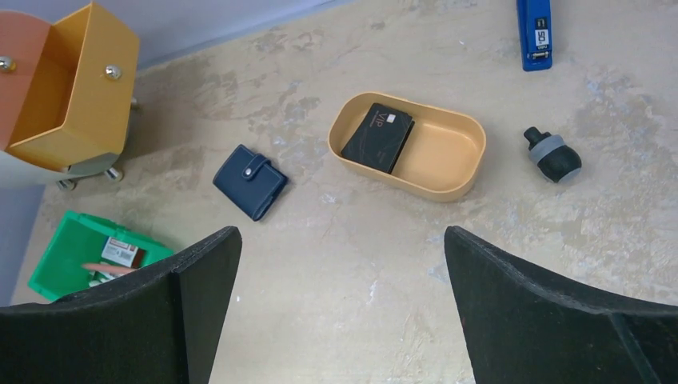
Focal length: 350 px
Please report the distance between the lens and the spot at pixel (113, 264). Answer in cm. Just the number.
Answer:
54.5
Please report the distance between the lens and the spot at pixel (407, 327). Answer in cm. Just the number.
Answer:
38.5
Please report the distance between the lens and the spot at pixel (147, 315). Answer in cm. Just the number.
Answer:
8.0
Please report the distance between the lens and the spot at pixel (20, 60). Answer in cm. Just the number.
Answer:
48.1
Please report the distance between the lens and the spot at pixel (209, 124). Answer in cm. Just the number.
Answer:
59.2
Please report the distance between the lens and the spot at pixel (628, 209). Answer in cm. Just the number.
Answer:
35.1
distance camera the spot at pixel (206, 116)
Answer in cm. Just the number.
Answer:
60.0
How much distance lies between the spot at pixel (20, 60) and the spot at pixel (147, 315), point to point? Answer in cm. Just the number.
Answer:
61.3
